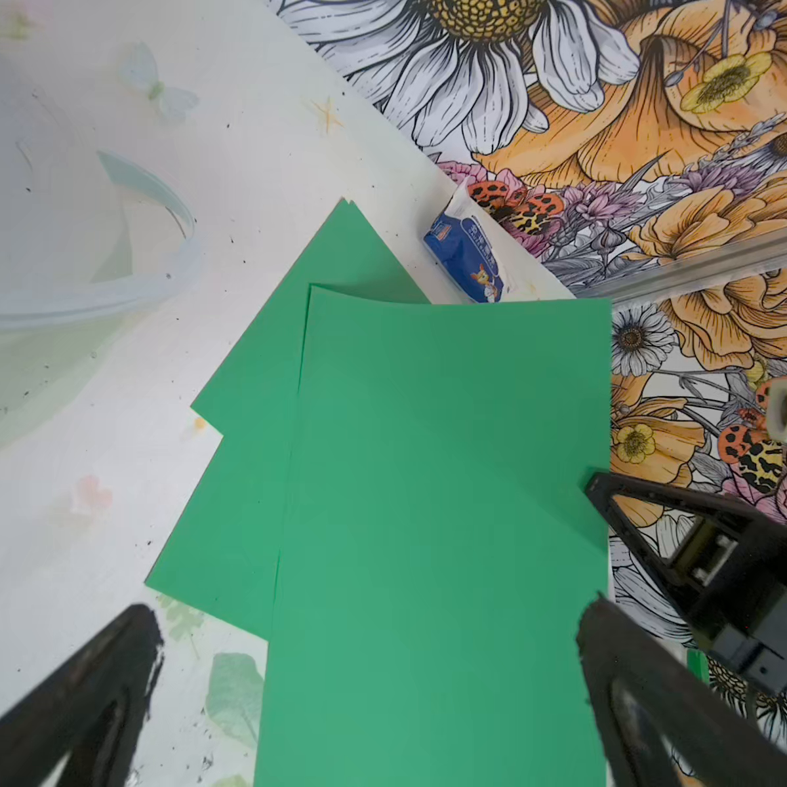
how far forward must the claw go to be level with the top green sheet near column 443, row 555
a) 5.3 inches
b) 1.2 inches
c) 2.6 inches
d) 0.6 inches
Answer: a
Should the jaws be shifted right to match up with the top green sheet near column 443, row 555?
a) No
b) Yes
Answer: b
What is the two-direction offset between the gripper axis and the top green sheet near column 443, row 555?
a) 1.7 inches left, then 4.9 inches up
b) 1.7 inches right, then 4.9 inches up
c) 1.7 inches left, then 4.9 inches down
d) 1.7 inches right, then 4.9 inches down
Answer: d
